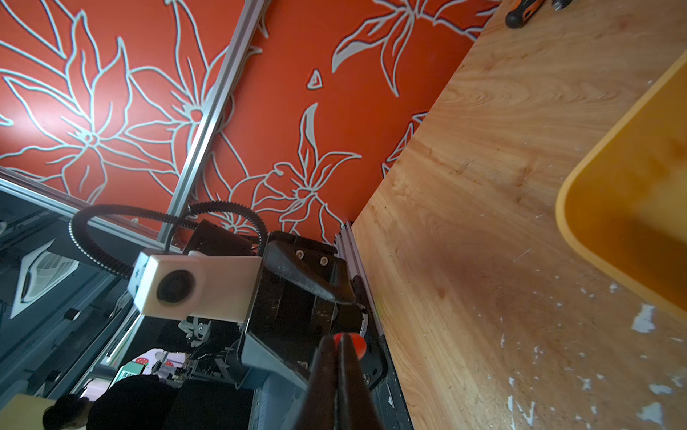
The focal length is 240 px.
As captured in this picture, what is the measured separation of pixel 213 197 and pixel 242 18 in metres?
0.395

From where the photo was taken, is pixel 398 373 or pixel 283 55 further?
pixel 283 55

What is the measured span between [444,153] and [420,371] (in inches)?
13.35

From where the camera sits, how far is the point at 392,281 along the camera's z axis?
43.1cm

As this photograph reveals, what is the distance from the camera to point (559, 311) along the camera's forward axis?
0.220m

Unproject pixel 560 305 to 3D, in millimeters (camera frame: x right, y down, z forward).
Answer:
(191, 74, 222)

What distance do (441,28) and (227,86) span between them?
0.502m

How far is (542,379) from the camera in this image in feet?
0.693

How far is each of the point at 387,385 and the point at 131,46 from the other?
75.6 centimetres

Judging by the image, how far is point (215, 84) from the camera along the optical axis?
1.687ft

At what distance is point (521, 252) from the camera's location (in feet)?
0.878

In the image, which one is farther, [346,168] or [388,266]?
[346,168]

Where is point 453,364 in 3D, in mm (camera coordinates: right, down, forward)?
(123, 155, 280)

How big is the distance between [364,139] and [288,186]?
0.236 m

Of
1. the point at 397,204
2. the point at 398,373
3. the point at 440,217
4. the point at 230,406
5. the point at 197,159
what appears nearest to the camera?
the point at 398,373

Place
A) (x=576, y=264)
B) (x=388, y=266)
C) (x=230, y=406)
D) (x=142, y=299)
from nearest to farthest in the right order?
(x=142, y=299) → (x=576, y=264) → (x=388, y=266) → (x=230, y=406)

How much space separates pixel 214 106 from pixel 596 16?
647 mm

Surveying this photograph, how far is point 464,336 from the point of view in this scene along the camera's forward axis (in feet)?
0.924

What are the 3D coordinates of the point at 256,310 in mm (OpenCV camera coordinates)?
(-64, 65, 179)

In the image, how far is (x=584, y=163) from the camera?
190 mm

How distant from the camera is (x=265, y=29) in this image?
51.1cm

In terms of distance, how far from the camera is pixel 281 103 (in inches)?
22.61
